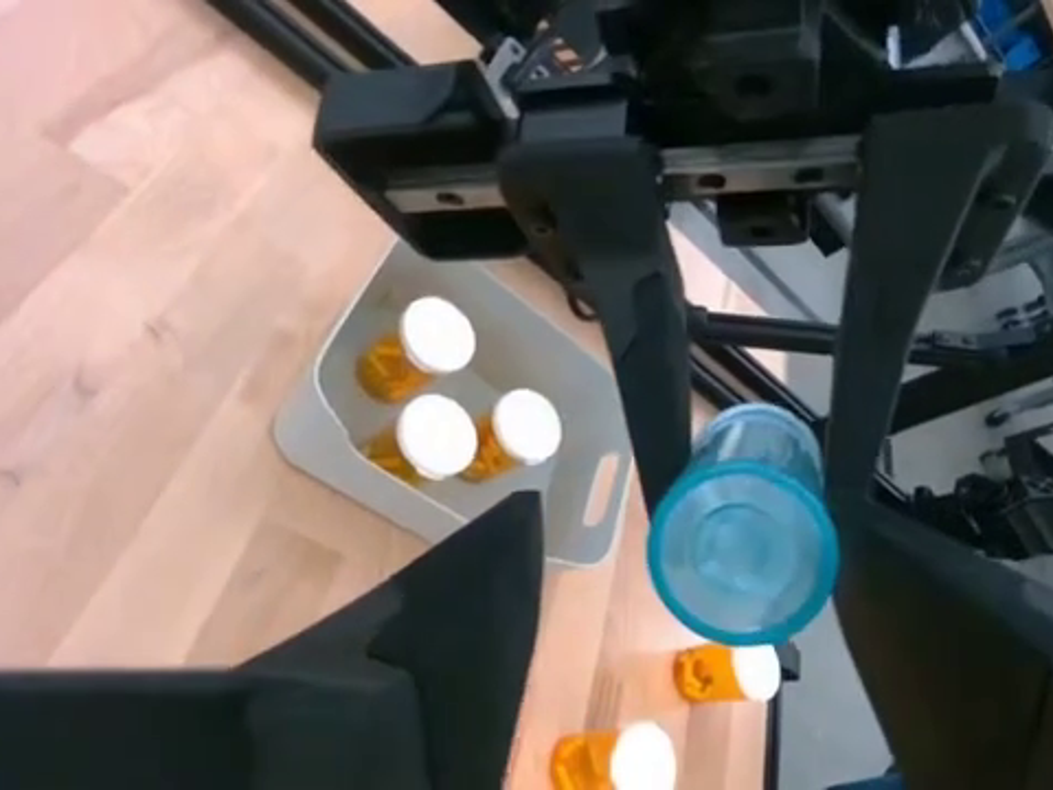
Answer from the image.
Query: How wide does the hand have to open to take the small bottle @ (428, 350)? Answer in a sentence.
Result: To grasp the small bottle @ (428, 350), the gripper must open about 35 millimetres.
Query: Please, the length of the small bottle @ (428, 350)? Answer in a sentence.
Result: The estimated length of the small bottle @ (428, 350) is 75 millimetres.
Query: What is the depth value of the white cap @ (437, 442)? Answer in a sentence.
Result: The range from the camera to the white cap @ (437, 442) is 375 millimetres.
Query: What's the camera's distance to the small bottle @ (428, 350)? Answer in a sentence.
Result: The small bottle @ (428, 350) appears at a camera distance of 391 millimetres.
